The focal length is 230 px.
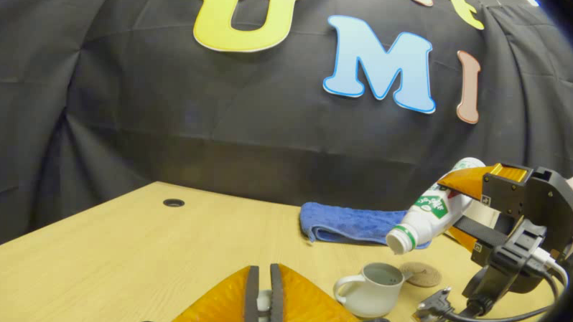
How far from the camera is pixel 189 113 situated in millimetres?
634

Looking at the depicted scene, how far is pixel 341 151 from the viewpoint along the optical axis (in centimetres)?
67.9

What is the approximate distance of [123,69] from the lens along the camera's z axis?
1.827 ft

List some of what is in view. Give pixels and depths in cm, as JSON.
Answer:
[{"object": "open teapot", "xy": [373, 287], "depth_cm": 21.1}, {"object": "tabletop", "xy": [123, 249], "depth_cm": 27.9}]

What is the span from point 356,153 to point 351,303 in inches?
20.78

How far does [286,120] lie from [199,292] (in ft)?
1.819

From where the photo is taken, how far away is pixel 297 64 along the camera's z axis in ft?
2.110

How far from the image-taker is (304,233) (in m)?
0.516

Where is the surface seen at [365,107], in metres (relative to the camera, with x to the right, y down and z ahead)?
(0.247, -0.186, 0.660)

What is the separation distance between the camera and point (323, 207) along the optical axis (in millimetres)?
647

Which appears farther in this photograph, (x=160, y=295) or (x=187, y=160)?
(x=187, y=160)

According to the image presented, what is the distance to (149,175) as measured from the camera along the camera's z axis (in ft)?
2.288

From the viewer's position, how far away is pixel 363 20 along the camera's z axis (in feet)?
2.039

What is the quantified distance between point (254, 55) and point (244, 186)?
0.470 metres

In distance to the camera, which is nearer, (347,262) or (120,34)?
(347,262)

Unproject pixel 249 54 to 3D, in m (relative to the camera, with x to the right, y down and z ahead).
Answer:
(-0.105, -0.374, 0.626)

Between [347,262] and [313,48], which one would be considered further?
[313,48]

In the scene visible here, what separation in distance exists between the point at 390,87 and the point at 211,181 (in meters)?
0.684
